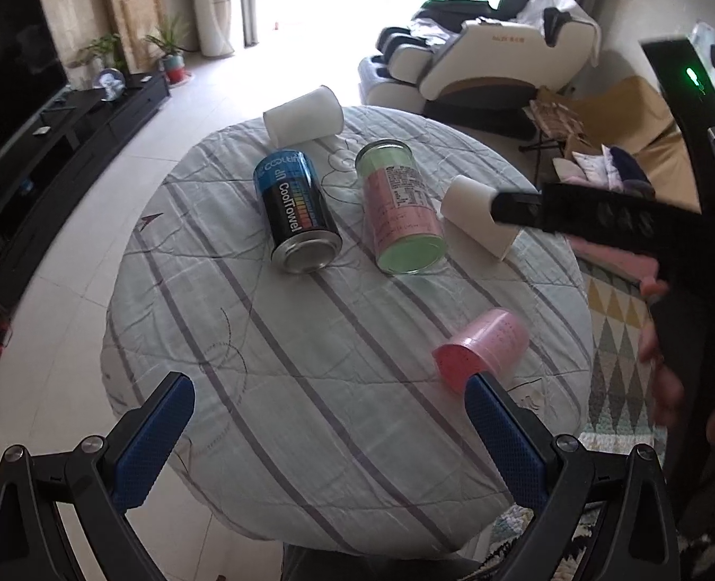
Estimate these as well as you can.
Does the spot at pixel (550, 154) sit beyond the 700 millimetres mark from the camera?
Yes
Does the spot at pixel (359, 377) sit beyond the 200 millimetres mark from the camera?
Yes
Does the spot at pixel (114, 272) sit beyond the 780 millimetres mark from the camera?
Yes
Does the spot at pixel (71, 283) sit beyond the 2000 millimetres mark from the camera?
No
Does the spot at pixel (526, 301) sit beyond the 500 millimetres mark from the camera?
No
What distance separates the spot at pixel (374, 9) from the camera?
Approximately 1961 millimetres.
